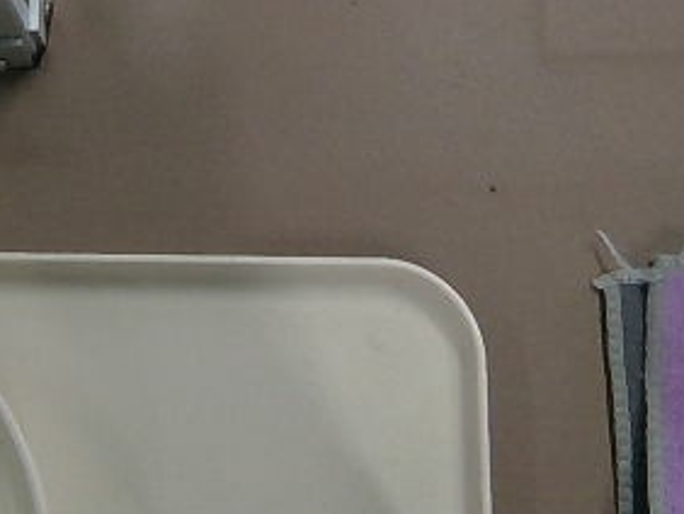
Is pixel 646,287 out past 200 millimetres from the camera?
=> yes
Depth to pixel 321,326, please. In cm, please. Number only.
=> 37.9
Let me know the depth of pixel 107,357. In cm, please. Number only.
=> 37.1
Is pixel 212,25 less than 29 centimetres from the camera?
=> no
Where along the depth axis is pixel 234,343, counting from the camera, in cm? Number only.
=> 37.5
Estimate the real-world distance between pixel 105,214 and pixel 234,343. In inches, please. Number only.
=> 2.5
